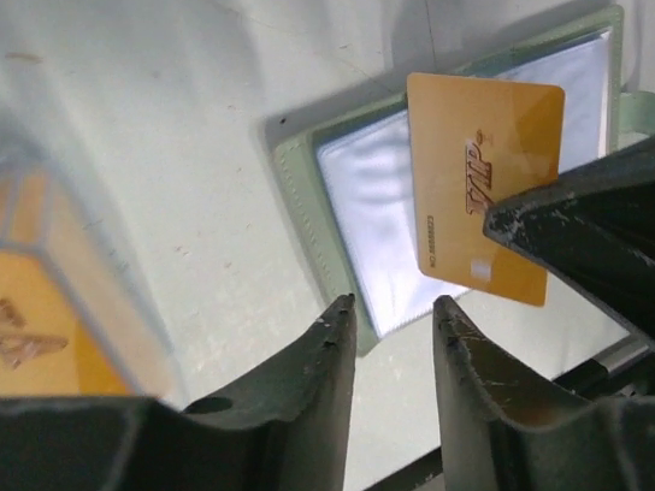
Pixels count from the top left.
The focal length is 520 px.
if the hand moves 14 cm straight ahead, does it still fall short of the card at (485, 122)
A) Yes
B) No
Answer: B
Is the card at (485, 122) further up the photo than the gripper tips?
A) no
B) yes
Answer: B
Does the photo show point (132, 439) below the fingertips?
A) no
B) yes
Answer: B
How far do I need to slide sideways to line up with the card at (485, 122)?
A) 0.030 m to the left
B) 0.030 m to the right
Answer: B
